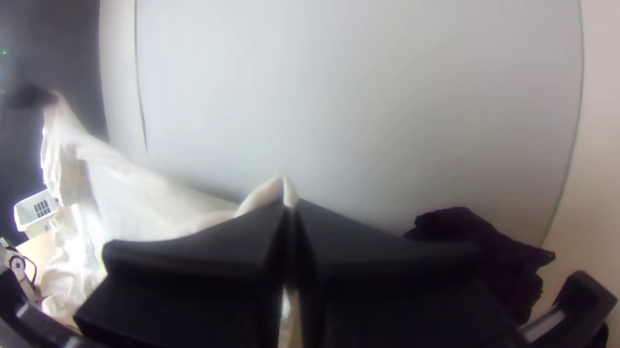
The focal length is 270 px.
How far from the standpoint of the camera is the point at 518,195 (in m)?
0.643

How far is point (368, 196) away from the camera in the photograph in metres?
0.845

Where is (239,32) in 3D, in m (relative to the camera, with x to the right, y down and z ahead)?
(-0.242, -0.484, 0.797)

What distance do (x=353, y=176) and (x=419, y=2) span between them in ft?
1.836

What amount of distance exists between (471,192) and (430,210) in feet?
0.474

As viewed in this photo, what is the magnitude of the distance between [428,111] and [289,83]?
0.432 metres

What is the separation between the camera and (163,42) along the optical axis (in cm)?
95.9

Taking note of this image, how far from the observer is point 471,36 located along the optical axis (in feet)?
1.773

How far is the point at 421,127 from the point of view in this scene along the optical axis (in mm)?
698

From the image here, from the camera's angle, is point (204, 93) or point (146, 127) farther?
point (146, 127)

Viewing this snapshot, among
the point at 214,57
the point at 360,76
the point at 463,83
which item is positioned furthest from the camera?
the point at 214,57

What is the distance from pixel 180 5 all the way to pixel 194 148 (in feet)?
2.094

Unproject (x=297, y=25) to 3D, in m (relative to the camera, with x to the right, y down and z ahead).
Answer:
(-0.032, -0.445, 0.714)

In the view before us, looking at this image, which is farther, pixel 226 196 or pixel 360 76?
pixel 226 196

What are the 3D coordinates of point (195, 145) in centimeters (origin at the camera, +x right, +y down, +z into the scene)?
(-49.5, -11.7, 107.7)

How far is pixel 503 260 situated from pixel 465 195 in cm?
42.9

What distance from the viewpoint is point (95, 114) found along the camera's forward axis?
1360mm

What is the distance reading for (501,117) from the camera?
0.591 metres

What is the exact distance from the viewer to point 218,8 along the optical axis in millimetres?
792

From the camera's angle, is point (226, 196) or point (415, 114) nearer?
point (415, 114)

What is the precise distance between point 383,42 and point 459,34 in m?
0.219

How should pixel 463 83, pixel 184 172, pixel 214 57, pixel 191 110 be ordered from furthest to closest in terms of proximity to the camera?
pixel 184 172 > pixel 191 110 > pixel 214 57 > pixel 463 83

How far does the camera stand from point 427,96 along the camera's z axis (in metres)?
0.657
